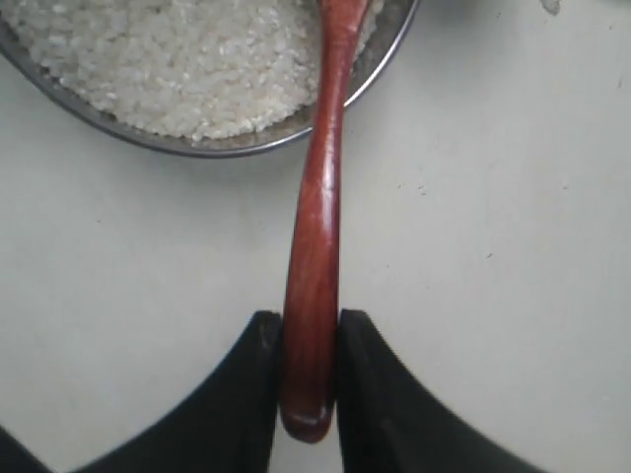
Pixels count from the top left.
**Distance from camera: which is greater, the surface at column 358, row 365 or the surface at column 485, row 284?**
The surface at column 485, row 284

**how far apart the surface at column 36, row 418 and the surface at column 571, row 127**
33.5 centimetres

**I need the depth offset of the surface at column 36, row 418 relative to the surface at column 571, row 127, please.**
-5.8 centimetres

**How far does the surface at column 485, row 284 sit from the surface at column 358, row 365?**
26.1 centimetres

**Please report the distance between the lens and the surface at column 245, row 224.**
24.2 centimetres

